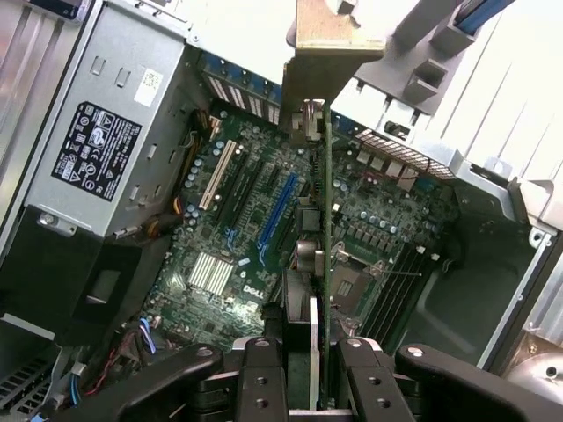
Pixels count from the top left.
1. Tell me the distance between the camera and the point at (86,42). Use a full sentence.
The range from the camera to the point at (86,42) is 25.7 centimeters.
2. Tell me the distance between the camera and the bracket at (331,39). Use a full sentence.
The range from the camera to the bracket at (331,39) is 8.8 centimeters.
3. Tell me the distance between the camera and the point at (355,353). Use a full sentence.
The range from the camera to the point at (355,353) is 10.6 centimeters.
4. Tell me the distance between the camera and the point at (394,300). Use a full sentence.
The range from the camera to the point at (394,300) is 43.1 centimeters.
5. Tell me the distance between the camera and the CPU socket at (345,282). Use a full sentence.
The range from the camera to the CPU socket at (345,282) is 42.7 centimeters.
